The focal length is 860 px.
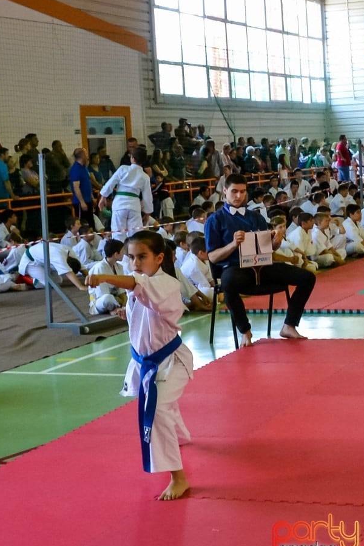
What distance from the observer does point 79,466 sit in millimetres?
4172

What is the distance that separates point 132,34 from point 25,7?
356cm

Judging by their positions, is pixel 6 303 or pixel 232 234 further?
pixel 6 303

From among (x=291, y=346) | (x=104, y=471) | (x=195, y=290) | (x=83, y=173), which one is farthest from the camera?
(x=83, y=173)

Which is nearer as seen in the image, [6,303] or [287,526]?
[287,526]

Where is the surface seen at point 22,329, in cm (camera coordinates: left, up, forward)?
(158, -56, 851)

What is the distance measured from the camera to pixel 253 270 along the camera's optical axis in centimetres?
701

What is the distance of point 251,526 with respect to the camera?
129 inches

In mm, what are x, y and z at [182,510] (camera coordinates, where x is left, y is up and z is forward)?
(-4, -971, 3506)

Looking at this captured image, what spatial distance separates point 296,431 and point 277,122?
19.8 m

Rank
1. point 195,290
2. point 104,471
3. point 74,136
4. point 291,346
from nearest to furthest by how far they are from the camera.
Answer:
1. point 104,471
2. point 291,346
3. point 195,290
4. point 74,136

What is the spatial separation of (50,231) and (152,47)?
6448 mm

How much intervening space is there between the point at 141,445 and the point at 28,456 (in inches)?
34.4

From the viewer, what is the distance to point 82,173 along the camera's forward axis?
1242 cm

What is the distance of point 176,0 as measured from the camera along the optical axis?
19.2 metres

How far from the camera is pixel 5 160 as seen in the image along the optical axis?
12.2 metres

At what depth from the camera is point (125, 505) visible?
3601 mm

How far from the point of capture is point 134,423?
4877 mm

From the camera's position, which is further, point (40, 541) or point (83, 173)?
point (83, 173)

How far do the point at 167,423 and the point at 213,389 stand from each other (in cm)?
180

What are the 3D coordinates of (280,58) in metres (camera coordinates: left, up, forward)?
(-2.76, 6.00, 24.11)

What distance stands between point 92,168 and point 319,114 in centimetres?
1369

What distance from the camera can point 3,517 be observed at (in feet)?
11.7
